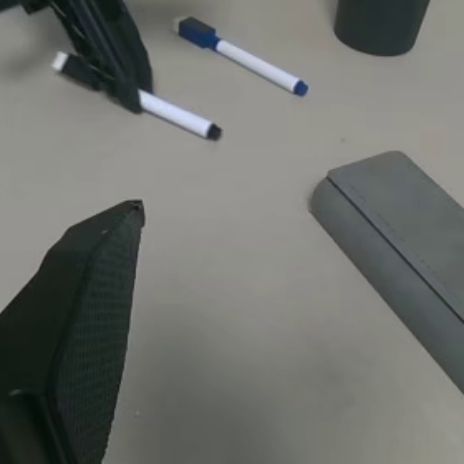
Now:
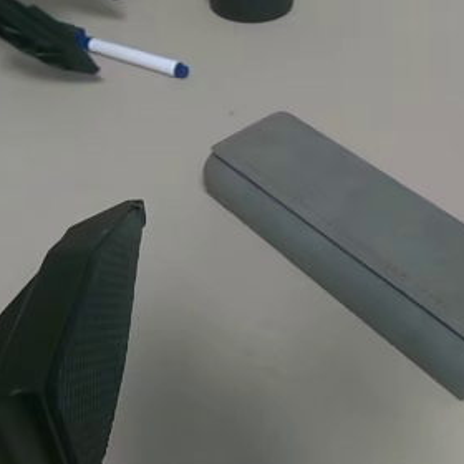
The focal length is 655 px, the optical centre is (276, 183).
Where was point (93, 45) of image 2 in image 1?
[221, 46]
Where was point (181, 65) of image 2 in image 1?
[301, 83]
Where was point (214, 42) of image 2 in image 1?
[334, 67]
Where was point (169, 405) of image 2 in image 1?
[251, 410]
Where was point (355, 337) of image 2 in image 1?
[435, 386]
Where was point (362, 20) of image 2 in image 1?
out of view
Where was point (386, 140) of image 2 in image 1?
out of view
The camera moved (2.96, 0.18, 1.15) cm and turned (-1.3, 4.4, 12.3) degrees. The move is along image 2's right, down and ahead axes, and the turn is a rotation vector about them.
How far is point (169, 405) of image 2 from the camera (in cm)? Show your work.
Match in image 1: (251, 410)
Lens distortion: small
Without the rotation = (251, 410) rotated by (1.3, -4.4, -12.3) degrees = (248, 400)
Parallax in x = 248 - 169 = 79 px
Pixels from centre = 248 - 276 = -28 px
Depth = (focal length * move right - pixels from centre * move ahead) / parallax = (655 * 2.96 - (-28) * 1.15) / 79 = (1938.8 - (-32.2)) / 79 = 1971 / 79 = 24.9 cm
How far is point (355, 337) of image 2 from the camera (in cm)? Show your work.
Match in image 1: (435, 386)
Lens distortion: small
Without the rotation = (435, 386) rotated by (1.3, -4.4, -12.3) degrees = (419, 334)
Parallax in x = 419 - 355 = 64 px
Pixels from centre = 419 - 276 = 143 px
Depth = (focal length * move right - pixels from centre * move ahead) / parallax = (655 * 2.96 - 143 * 1.15) / 64 = (1938.8 - 164.45) / 64 = 1774.35 / 64 = 27.7 cm
